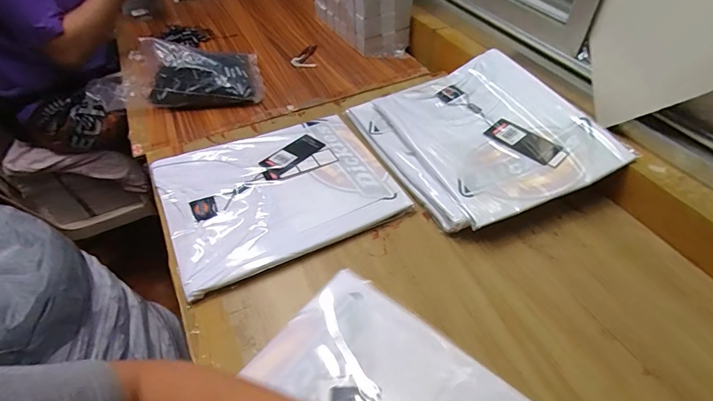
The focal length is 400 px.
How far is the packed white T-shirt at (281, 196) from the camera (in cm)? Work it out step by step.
Edges: (184, 296), (414, 203)
Actual size ≈ 37.7 cm
Size in the image = √((414 - 184)² + (296 - 203)²) = 248 px
Distance = focal length · actual size / size in the image = 400 · 37.7 / 248 = 60.8 cm
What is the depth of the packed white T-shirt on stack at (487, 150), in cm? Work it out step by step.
Edges: (426, 207), (606, 129)
Actual size ≈ 31.5 cm
Size in the image = √((606 - 426)² + (207 - 129)²) = 196 px
Distance = focal length · actual size / size in the image = 400 · 31.5 / 196 = 64.3 cm
